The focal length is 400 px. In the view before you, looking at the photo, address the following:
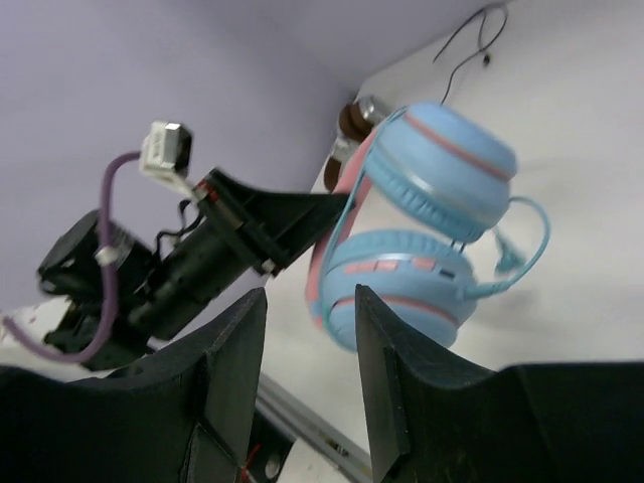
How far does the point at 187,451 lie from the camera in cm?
6.5

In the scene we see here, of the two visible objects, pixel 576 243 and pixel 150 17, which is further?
pixel 150 17

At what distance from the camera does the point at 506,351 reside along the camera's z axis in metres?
0.360

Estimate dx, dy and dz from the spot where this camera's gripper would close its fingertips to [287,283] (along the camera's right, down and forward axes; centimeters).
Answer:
(-6.5, 5.5, 61.7)

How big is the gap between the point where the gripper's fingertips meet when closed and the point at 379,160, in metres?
0.106

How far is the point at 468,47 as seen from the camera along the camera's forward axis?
0.658 m

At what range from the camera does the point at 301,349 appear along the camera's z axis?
24.54 inches

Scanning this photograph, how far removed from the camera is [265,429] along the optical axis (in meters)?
0.577

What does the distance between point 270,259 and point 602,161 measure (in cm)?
32.7

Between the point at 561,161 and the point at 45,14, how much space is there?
0.848 metres

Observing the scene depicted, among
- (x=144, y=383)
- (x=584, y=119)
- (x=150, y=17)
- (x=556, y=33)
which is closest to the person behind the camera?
(x=144, y=383)

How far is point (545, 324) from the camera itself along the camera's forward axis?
34.4cm

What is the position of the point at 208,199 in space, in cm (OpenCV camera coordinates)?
(-9.2, -3.6, 31.7)

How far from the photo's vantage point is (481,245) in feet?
1.451

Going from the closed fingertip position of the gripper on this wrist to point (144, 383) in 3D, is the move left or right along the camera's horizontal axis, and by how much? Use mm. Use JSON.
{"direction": "left", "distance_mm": 23}

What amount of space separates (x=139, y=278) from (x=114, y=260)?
2.7 cm

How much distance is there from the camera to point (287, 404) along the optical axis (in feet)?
1.919

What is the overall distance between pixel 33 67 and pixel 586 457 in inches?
35.24

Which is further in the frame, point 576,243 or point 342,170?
point 342,170

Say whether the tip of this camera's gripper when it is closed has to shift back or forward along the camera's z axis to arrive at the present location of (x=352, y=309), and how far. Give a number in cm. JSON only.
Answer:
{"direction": "forward", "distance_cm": 6.2}

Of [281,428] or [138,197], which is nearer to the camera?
[281,428]

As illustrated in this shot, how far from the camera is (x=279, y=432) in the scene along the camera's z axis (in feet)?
1.815

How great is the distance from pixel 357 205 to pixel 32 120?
0.654 metres

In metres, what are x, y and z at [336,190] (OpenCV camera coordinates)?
(0.011, -0.047, 0.346)

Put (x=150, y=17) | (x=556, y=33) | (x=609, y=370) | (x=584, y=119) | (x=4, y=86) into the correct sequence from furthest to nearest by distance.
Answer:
(x=150, y=17)
(x=4, y=86)
(x=556, y=33)
(x=584, y=119)
(x=609, y=370)

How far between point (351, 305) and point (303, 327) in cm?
45.1

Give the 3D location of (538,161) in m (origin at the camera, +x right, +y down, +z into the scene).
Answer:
(0.236, -0.091, 0.434)
